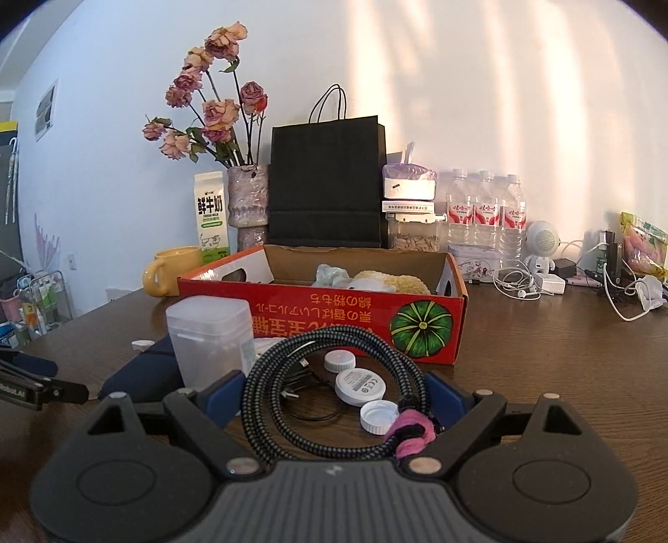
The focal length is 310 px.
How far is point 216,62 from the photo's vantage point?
0.69 m

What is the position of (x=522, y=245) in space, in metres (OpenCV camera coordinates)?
(0.428, -0.128, 0.610)

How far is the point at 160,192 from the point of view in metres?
0.90

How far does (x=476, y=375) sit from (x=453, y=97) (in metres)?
0.65

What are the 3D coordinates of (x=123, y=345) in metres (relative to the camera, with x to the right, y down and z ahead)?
(-0.279, 0.058, 0.336)

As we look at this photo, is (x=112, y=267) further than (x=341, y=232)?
Yes

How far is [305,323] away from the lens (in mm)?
320

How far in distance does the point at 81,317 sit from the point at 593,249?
1118 mm

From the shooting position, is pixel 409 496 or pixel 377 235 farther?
pixel 377 235

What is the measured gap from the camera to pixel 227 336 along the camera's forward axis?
206 millimetres

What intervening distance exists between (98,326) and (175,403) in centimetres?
45.7

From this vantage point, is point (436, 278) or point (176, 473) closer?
point (176, 473)

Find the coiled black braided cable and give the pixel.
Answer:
[334, 392]

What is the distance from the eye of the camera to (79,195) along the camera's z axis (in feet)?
3.48

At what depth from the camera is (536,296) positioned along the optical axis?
49.1 centimetres

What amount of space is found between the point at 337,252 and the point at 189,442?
47.3 centimetres

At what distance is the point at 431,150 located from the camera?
0.64 meters

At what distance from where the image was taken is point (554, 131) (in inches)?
20.61
